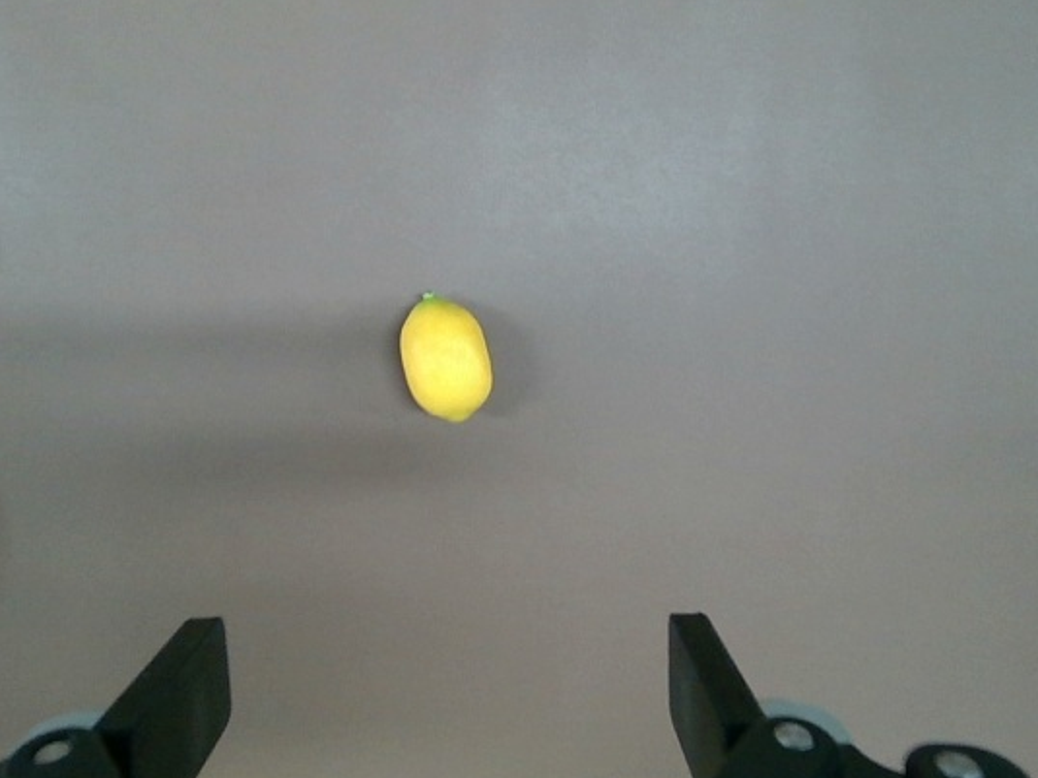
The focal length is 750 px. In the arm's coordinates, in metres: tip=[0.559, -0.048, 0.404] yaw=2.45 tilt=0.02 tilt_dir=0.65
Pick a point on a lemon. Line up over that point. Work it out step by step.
Lemon: pixel (445, 354)
Spot straight below the gripper: (481, 369)
Gap right in the image ≈ -0.024 m
Gap up in the image ≈ 0.011 m
Image right, in the arm's axes = (cos(yaw), sin(yaw)) = (cos(2.45), sin(2.45)) = (-0.770, 0.638)
Image up, in the arm's axes = (-sin(yaw), cos(yaw)) = (-0.638, -0.770)
Move = gap right · image right + gap up · image up = -0.024 · (-0.770, 0.638) + 0.011 · (-0.638, -0.770) = (0.011, -0.024) m
Target = tip + move = (0.559, -0.048) + (0.011, -0.024) = (0.570, -0.072) m
Distance to move = √(0.011² + (-0.024)²) = 0.026 m
Lined up already (within 0.02 m)? 0.026 ≥ 0.02, so no
